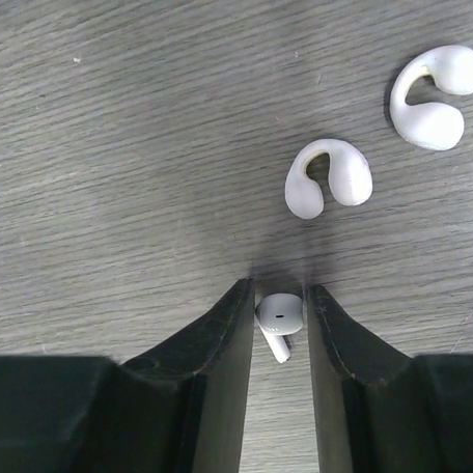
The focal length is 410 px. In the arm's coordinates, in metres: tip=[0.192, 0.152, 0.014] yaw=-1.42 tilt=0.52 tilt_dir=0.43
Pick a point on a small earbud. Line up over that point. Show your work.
Small earbud: at (279, 313)
Spot straight below the gripper: (279, 297)
Gap right in the picture ~ 0.001 m
Gap up in the picture ~ -0.003 m
Picture right, in the arm's axes = (cos(yaw), sin(yaw)) = (cos(-1.42), sin(-1.42)) = (0.150, -0.989)
Picture up, in the arm's axes = (-sin(yaw), cos(yaw)) = (0.989, 0.150)
Move = gap right * picture right + gap up * picture up = 0.001 * (0.150, -0.989) + (-0.003) * (0.989, 0.150) = (-0.003, -0.001) m
Goal = tip + move = (0.192, 0.152) + (-0.003, -0.001) = (0.189, 0.151) m
Length of the move = sqrt((-0.003)**2 + (-0.001)**2) = 0.003 m
Lined up already (within 0.02 m)? 0.003 < 0.02, so yes
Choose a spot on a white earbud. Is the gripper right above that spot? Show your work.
White earbud: at (432, 124)
Spot straight below the gripper: (279, 297)
Gap right in the picture ~ 0.044 m
Gap up in the picture ~ 0.062 m
Picture right, in the arm's axes = (cos(yaw), sin(yaw)) = (cos(-1.42), sin(-1.42)) = (0.150, -0.989)
Picture up, in the arm's axes = (-sin(yaw), cos(yaw)) = (0.989, 0.150)
Move = gap right * picture right + gap up * picture up = 0.044 * (0.150, -0.989) + 0.062 * (0.989, 0.150) = (0.068, -0.034) m
Goal = tip + move = (0.192, 0.152) + (0.068, -0.034) = (0.260, 0.118) m
Length of the move = sqrt(0.068**2 + (-0.034)**2) = 0.076 m
Lined up (within 0.02 m)? 0.076 >= 0.02, so no
